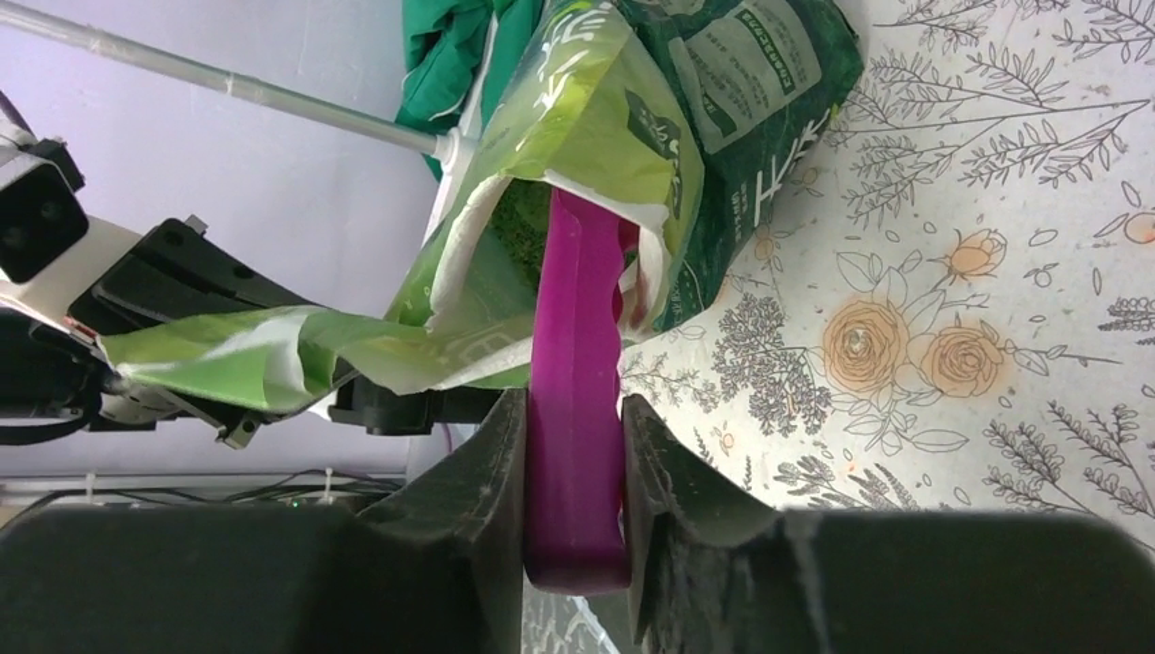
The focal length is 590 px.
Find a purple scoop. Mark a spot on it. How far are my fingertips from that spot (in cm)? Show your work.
Where the fingertips would meet: at (580, 406), depth ≈ 14.9 cm
Purple scoop: at (579, 293), depth ≈ 15.3 cm
Forward = object depth − fingertip depth = 15.3 − 14.9 = 0.4 cm
Right of the fingertips ≈ 0.0 cm
Down from the fingertips ≈ -2.9 cm
Total distance = √(forward² + right² + down²) = √(0.4² + 0.0² + (-2.9)²) = 2.9 cm
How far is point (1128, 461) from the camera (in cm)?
17.2
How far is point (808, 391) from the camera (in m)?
0.27
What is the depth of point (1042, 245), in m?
0.20
